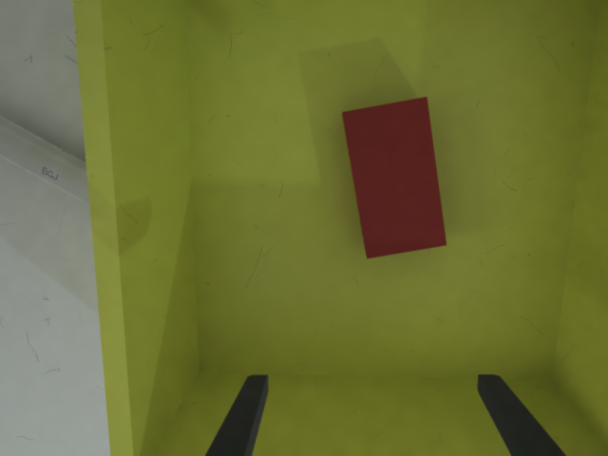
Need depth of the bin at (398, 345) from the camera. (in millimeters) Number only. 212
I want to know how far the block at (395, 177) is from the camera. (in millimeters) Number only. 180
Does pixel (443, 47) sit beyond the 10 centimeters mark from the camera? yes
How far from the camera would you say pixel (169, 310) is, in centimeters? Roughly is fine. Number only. 18
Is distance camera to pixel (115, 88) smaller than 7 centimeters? no
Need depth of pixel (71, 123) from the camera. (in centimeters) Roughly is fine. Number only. 21
